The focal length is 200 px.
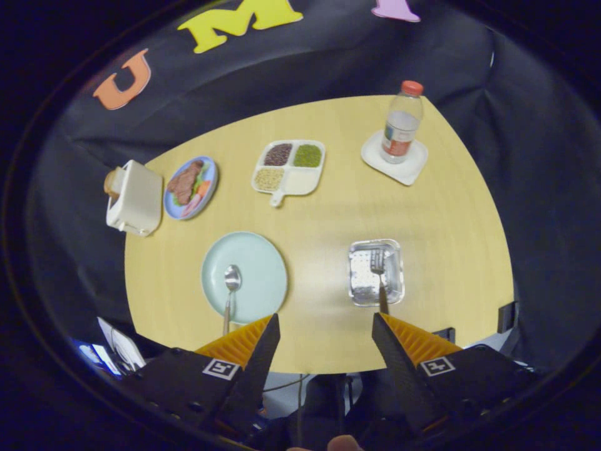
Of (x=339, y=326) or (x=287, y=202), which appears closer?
(x=339, y=326)

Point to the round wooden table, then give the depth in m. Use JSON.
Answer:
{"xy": [456, 251], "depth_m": 0.304}

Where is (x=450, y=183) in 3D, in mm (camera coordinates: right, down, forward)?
(329, -111, 349)

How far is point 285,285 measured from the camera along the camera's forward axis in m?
0.355

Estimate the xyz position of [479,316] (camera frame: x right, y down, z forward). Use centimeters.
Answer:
(35.0, 21.3, 23.8)

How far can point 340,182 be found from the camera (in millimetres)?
416

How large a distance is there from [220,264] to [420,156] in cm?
52.7

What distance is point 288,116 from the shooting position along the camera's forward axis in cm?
53.4

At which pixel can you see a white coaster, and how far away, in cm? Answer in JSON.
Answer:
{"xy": [409, 167], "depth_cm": 37.8}

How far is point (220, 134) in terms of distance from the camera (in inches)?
23.29

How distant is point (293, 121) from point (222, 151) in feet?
0.778

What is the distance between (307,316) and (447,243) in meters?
0.314

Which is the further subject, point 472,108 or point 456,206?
point 472,108

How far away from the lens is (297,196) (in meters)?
0.429

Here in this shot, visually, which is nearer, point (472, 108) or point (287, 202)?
point (287, 202)

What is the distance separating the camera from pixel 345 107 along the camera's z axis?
498 millimetres

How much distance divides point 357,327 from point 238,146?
0.600 m

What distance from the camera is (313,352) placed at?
1.012ft

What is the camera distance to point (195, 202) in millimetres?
471
